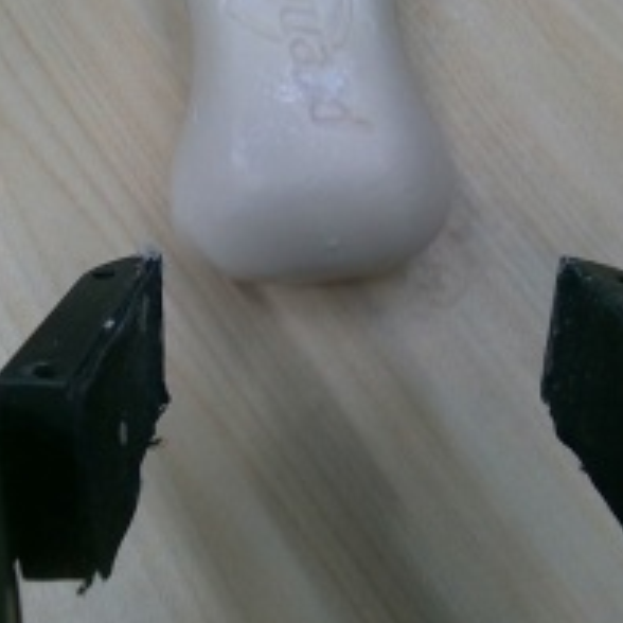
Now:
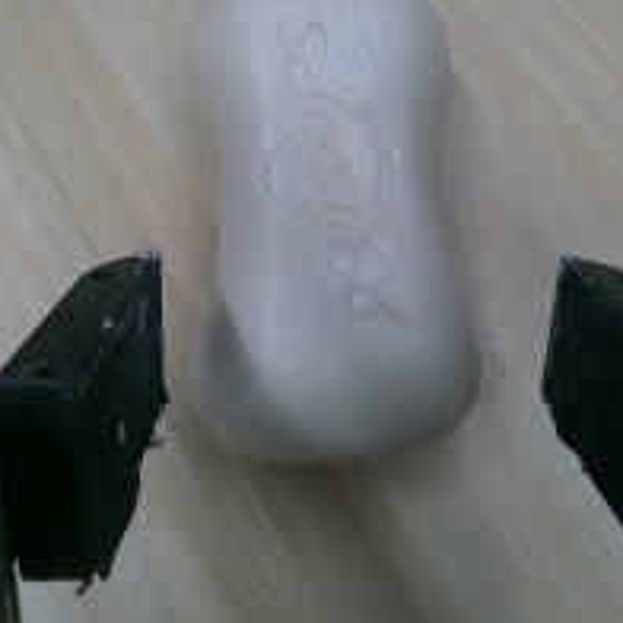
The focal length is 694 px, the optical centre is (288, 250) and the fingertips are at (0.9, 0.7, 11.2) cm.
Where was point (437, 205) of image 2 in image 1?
[397, 32]
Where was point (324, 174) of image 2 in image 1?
out of view
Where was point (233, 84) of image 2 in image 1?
out of view
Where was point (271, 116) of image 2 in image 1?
out of view
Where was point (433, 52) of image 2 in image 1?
out of view
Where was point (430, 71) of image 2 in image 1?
out of view
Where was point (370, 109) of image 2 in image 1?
out of view
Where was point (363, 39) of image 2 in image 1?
out of view
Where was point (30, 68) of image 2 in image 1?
out of view
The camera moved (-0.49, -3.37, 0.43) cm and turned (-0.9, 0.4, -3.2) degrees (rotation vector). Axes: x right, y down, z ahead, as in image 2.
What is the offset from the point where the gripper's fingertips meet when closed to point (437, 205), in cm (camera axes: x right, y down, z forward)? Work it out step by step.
Same point in image 1: (397, 32)
Lens distortion: small
Without the rotation = (397, 32) rotated by (0.9, -0.4, 3.2) degrees = (405, 27)
Disparity in y = 27 - 205 = -178 px
Pixels from centre = 27 - 250 = -223 px
Depth = (focal length × move down - pixels from centre × move ahead) / disparity = (694 × (-3.37) - (-223) × 0.43) / (-178) = (-2338.78 - (-95.89)) / (-178) = -2242.89 / (-178) = 12.6 cm
Right of the camera = (x - centre x) × depth / focal length = (437 - 288) × 12.6 / 694 = 2.7 cm
Down from the camera = (y - centre y) × depth / focal length = (205 - 250) × 12.6 / 694 = -0.8 cm
From the fingertips = (right, down, depth) - fingertips = (2.7, -0.8, 12.6) - (0.9, 0.7, 11.2) = (1.8, -1.5, 1.4) cm
Would closing now pinch that exact spot? no
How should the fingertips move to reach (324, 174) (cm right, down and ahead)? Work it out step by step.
Same point in image 1: out of view, so can't triangulate
Depth ≈ 11.7 cm
Right of the camera = (x - centre x) × depth / focal length = (324 - 288) × 11.7 / 694 = 0.6 cm
Down from the camera = (y - centre y) × depth / focal length = (174 - 250) × 11.7 / 694 = -1.3 cm
From the fingertips = (right, down, depth) - fingertips = (0.6, -1.3, 11.7) - (0.9, 0.7, 11.2) = (-0.3, -2.0, 0.5) cm
Would closing now pinch that exact spot? maybe
